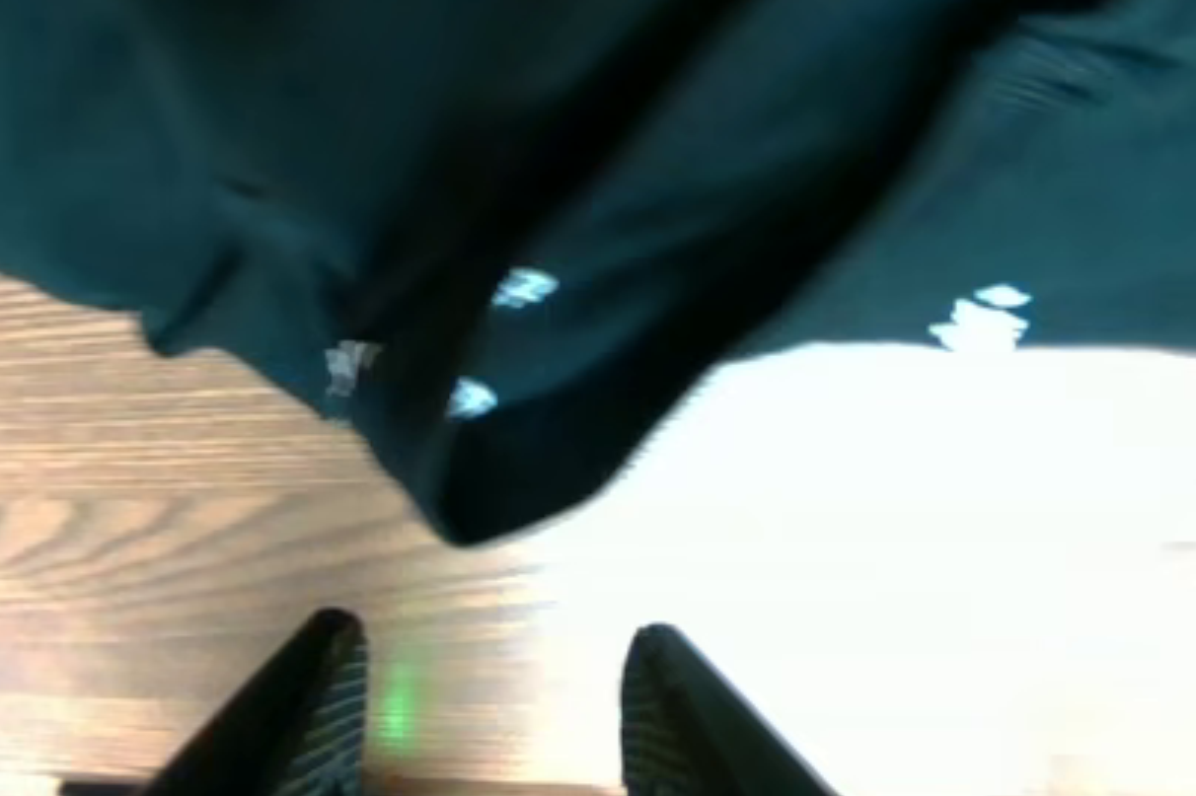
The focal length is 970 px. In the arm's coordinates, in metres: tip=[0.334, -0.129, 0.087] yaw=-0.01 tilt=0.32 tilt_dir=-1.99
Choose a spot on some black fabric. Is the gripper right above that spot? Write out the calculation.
Black fabric: at (797, 60)
Going straight down, the gripper lands at: (558, 237)
Gap right in the image: about 0.030 m
Gap up in the image: about 0.027 m
Image right, in the arm's axes = (cos(yaw), sin(yaw)) = (cos(-0.01), sin(-0.01)) = (1.000, -0.010)
Image up, in the arm's axes = (-sin(yaw), cos(yaw)) = (0.010, 1.000)
Move = gap right * image right + gap up * image up = 0.030 * (1.000, -0.010) + 0.027 * (0.010, 1.000) = (0.030, 0.027) m
Target = tip + move = (0.334, -0.129) + (0.030, 0.027) = (0.364, -0.102) m
Length of the move = sqrt(0.030^2 + 0.027^2) = 0.040 m
Lined up (within 0.02 m)? 0.040 >= 0.02, so no
